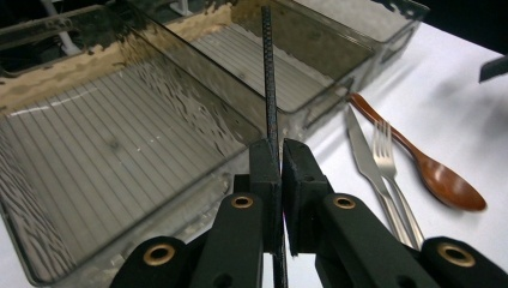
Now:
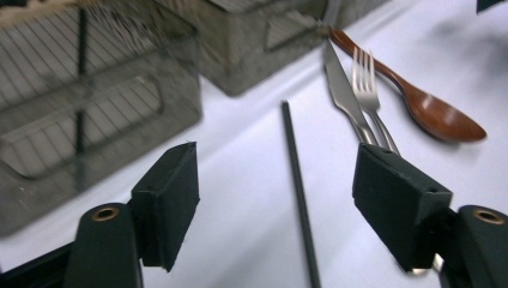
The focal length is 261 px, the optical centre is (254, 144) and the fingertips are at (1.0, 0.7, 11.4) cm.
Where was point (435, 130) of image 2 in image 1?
[444, 199]
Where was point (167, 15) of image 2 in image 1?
[232, 112]
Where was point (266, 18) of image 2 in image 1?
[310, 107]
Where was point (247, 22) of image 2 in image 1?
[296, 115]
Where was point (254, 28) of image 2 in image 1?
[300, 116]
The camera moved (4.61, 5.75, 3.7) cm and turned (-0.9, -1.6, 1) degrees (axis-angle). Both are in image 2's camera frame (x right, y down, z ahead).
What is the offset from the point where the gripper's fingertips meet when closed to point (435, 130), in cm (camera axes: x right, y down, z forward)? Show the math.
Match in image 1: (444, 199)
Lens distortion: small
Corrected for the turn = (444, 199) rotated by (0.9, 1.6, -1) degrees = (456, 192)
Disparity in y = 192 - 130 = 62 px
Pixels from centre = 192 - 144 = 48 px
Depth = (focal length · move down - pixels from centre · move ahead) / disparity = (261 · 5.75 - 48 · 3.7) / 62 = (1500.75 - 177.6) / 62 = 1323.15 / 62 = 21.3 cm
Right of the camera ≈ 15.0 cm
Down from the camera ≈ -1.2 cm
From the fingertips = (right, down, depth) - fingertips = (15.0, -1.2, 21.3) - (1.0, 0.7, 11.4) = (14.0, -1.9, 9.9) cm
Is that point where the fingertips would close? no
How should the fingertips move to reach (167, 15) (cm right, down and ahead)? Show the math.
Match in image 1: (232, 112)
Lens distortion: small
Corrected for the turn = (232, 112) rotated by (0.9, 1.6, -1) degrees = (239, 108)
Disparity in y = 108 - 15 = 93 px
Pixels from centre = 108 - 144 = -36 px
Depth = (focal length · move down - pixels from centre · move ahead) / disparity = (261 · 5.75 - (-36) · 3.7) / 93 = (1500.75 - (-133.2)) / 93 = 1633.95 / 93 = 17.6 cm
Right of the camera = (x - centre x) · depth / focal length = (167 - 254) · 17.6 / 261 = -5.9 cm
Down from the camera = (y - centre y) · depth / focal length = (15 - 144) · 17.6 / 261 = -8.7 cm
From the fingertips = (right, down, depth) - fingertips = (-5.9, -8.7, 17.6) - (1.0, 0.7, 11.4) = (-6.9, -9.4, 6.2) cm
Is that point where the fingertips would close? no
